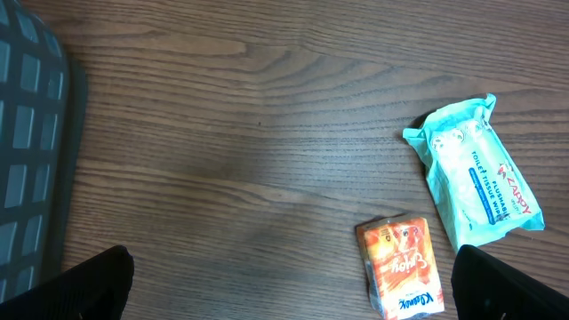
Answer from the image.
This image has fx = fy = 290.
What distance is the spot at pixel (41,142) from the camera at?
approximately 0.193m
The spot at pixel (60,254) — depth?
approximately 0.246m
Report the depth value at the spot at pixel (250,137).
approximately 0.253m
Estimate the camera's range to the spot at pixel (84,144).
approximately 0.251m
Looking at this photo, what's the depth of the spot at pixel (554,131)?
approximately 0.256m
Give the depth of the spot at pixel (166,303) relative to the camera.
approximately 0.249m
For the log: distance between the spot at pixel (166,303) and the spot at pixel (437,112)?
approximately 0.286m
